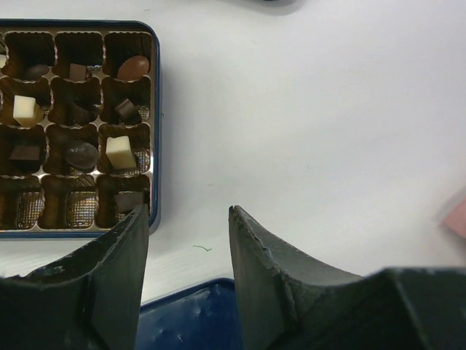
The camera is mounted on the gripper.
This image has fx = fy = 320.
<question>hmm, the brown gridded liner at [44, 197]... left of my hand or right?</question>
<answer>Left.</answer>
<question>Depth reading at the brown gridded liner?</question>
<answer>10 inches.</answer>
